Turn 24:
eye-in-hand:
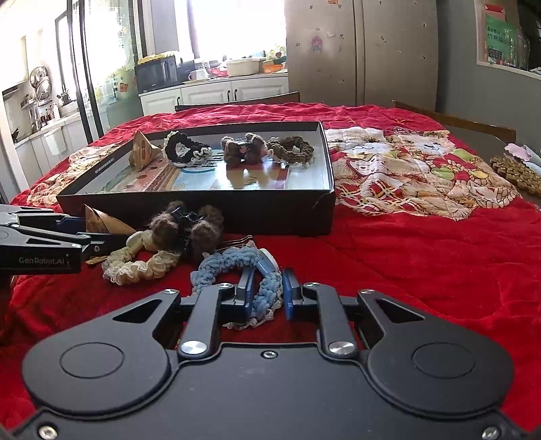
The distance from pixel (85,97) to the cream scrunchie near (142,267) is 2076 mm.
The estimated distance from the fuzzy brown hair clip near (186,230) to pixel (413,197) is 230 mm.
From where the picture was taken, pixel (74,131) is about 2003 mm away.
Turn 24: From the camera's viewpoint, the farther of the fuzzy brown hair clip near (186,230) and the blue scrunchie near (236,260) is the fuzzy brown hair clip.
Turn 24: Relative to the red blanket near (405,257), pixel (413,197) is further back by 69 mm.
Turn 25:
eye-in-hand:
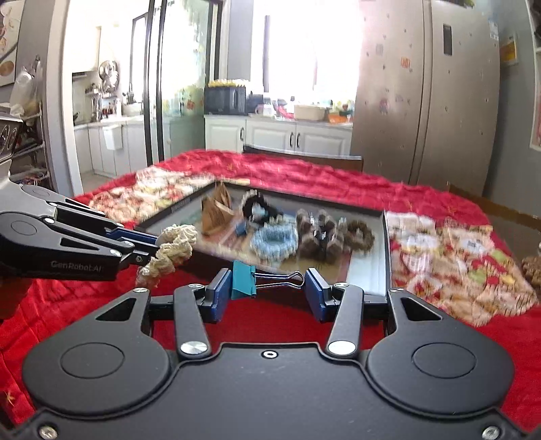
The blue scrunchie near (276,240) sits 345 mm from the camera.
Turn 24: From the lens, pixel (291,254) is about 189 mm away.
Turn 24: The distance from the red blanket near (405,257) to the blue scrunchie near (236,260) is 128 mm.
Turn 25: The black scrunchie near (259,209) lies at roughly 413 mm from the camera.
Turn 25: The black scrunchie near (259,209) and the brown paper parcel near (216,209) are 76 mm apart.
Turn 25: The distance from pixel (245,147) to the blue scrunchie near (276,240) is 683 mm.
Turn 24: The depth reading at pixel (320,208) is 191 mm.
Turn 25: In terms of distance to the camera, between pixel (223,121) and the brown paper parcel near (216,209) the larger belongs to pixel (223,121).
